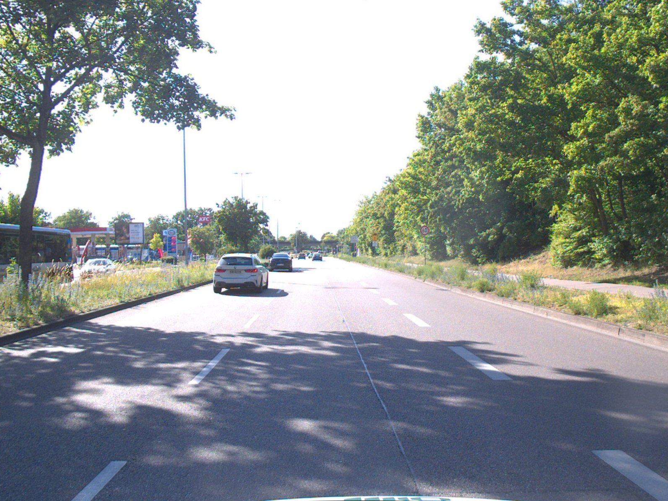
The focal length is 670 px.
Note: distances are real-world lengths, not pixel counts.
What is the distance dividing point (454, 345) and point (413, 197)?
44.3 meters

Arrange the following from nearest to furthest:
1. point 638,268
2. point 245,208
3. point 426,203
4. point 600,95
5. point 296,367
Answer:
point 296,367 → point 600,95 → point 638,268 → point 426,203 → point 245,208

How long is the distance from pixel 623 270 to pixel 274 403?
20.6m

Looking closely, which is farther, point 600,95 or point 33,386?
point 600,95

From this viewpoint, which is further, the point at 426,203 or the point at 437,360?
the point at 426,203

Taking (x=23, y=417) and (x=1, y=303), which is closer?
(x=23, y=417)

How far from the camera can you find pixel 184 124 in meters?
19.0

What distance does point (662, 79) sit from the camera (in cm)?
1712

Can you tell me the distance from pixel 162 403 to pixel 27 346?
5498mm

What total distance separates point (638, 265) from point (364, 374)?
19.0 metres

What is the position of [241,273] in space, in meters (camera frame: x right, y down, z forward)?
(-3.31, 0.78, 24.41)

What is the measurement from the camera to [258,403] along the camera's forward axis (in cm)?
689

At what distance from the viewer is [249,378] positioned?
8248 millimetres

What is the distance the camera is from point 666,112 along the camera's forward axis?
1758 centimetres

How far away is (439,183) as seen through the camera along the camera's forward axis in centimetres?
4866

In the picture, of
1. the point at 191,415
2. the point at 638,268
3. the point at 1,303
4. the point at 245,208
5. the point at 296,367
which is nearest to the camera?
the point at 191,415

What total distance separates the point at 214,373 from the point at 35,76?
39.7ft

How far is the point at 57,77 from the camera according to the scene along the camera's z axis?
18356 millimetres

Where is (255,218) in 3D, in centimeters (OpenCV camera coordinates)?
(-844, -329, 7300)

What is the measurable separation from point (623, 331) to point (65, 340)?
33.6ft

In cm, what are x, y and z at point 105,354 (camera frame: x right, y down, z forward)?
(-345, 150, 1037)

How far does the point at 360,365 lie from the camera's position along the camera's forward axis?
9224 millimetres

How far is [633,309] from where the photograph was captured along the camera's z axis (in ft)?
45.1
